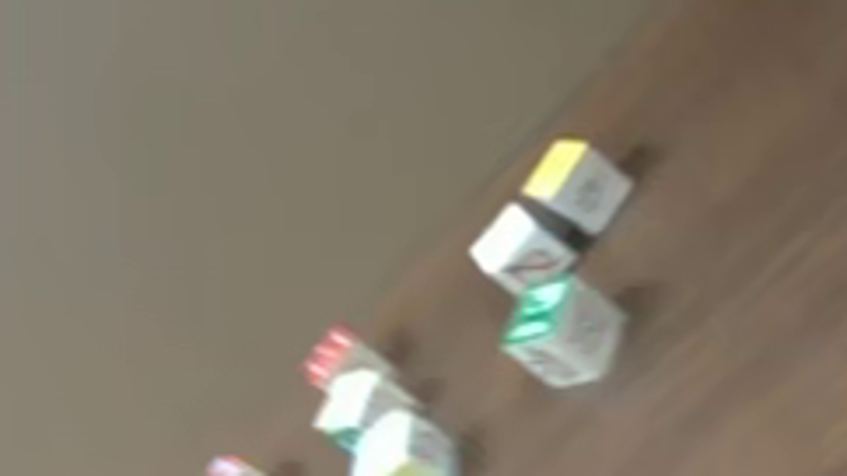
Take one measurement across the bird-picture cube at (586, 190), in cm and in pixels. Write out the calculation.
Real size ≈ 3.9 cm
Edge pixels: (543, 161), (615, 210)
Size in pixels = sqrt((615 - 543)^2 + (210 - 161)^2) = 87 px
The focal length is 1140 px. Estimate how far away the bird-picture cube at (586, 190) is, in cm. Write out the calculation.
Distance = focal length * real size / size in pixels = 1140 * 3.9 / 87 = 51.1 cm
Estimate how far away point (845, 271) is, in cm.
35.8
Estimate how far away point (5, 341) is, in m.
0.660
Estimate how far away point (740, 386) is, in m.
0.365
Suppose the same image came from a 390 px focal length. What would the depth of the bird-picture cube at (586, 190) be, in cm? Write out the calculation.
Distance = focal length * real size / size in pixels = 390 * 3.9 / 87 = 17.5 cm
